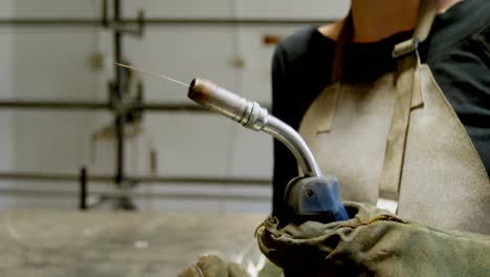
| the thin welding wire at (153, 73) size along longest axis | 9 centimetres |
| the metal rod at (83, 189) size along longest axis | 14 centimetres |
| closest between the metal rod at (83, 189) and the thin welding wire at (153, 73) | the thin welding wire |
